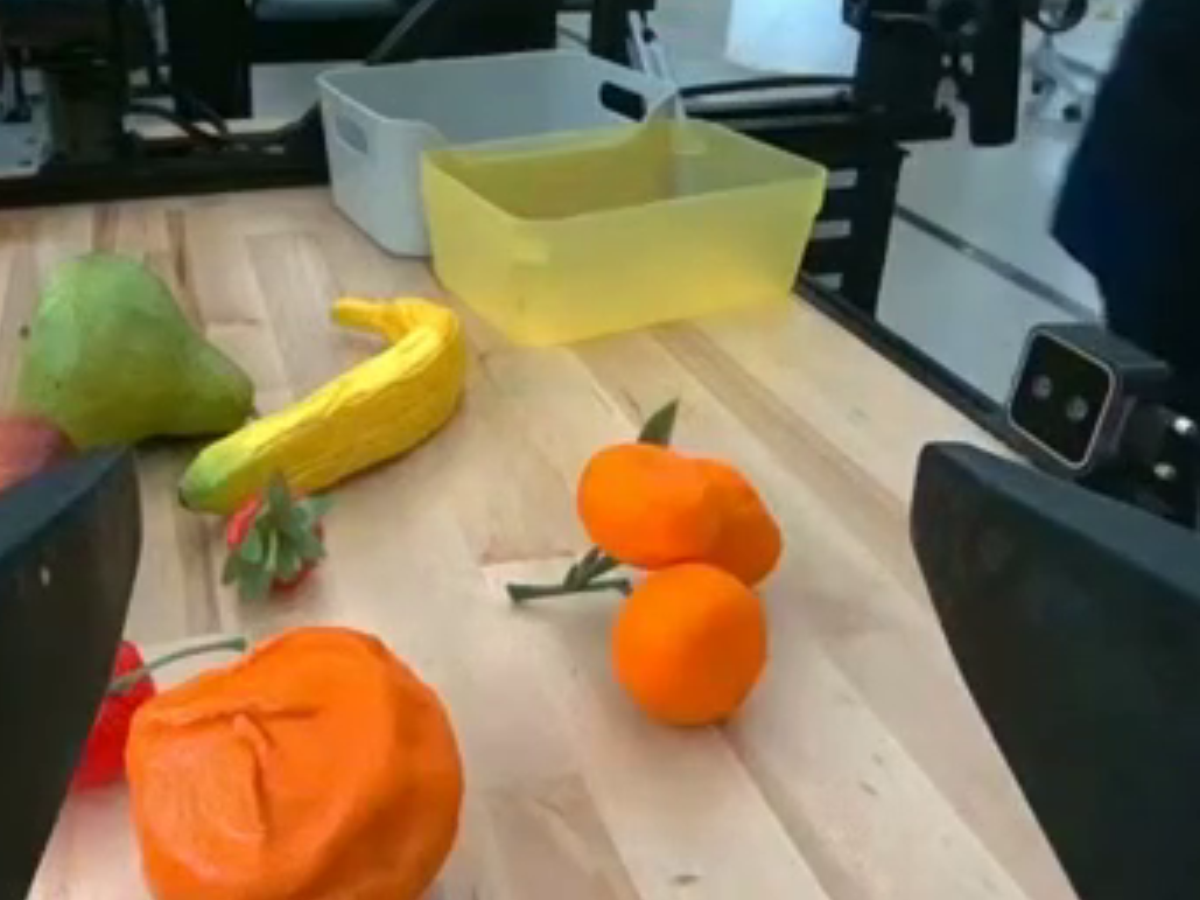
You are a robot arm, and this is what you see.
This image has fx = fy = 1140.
<question>Tell me the width of the red strawberry @ (271, 534) in the real world.</question>
<answer>approx. 3.0cm</answer>
<question>I'm wondering how far the green pear @ (124, 376) is from the red strawberry @ (271, 534).</question>
<answer>approx. 10.4cm</answer>
<question>Give me the range from the camera to the yellow banana @ (379, 411).</question>
<answer>approx. 43.5cm</answer>
